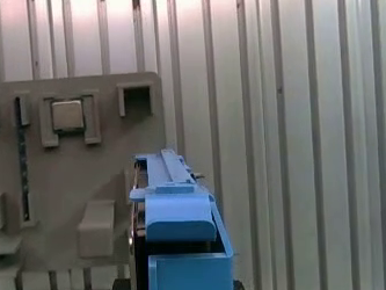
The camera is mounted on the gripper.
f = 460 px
(1) Under 90 cm from the camera, the ribbed aluminium table at (331,130)? (Y/N)
Solution: Y
(2) checking depth order, pixel (345,288) or pixel (137,264) nearer the camera?
Solution: pixel (137,264)
(3) How far does pixel (152,47) lie from the point of view of this shot, in cm?
Solution: 52.3 cm
(4) What's the camera's distance to pixel (60,217), in cm?
Solution: 51.7 cm
